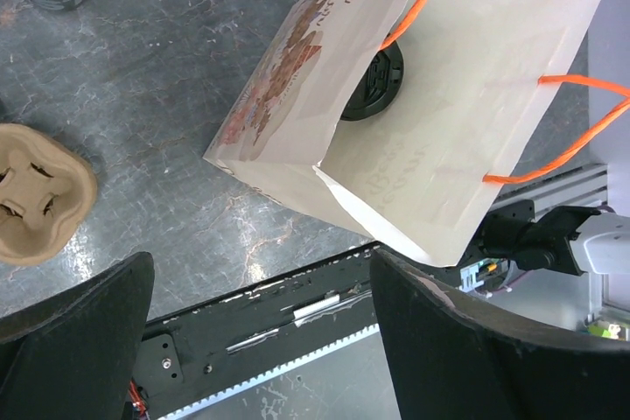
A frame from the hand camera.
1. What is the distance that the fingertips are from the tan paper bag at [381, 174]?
21.1 cm
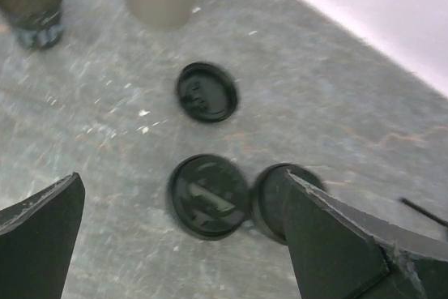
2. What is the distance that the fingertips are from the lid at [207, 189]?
21.0 cm
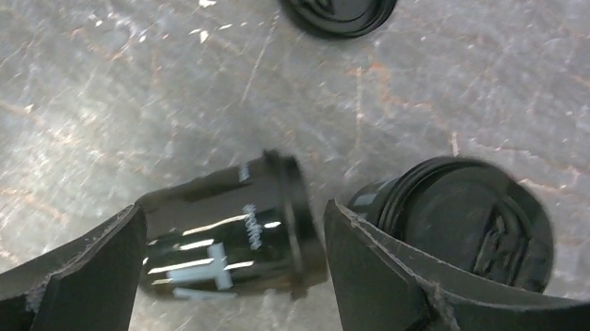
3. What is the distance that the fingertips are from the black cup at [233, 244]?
6.3 cm
